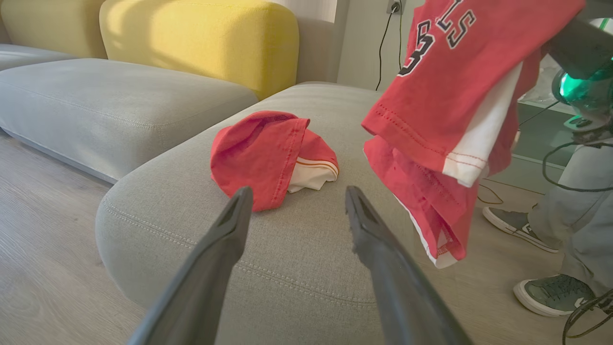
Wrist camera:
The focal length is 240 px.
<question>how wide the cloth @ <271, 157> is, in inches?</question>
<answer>5 inches</answer>
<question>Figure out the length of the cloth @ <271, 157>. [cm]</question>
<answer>19 centimetres</answer>
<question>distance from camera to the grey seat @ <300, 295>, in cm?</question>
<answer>29 centimetres</answer>
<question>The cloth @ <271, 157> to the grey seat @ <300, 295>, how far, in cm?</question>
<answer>19 centimetres</answer>
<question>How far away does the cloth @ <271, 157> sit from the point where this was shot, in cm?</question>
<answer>34 centimetres</answer>
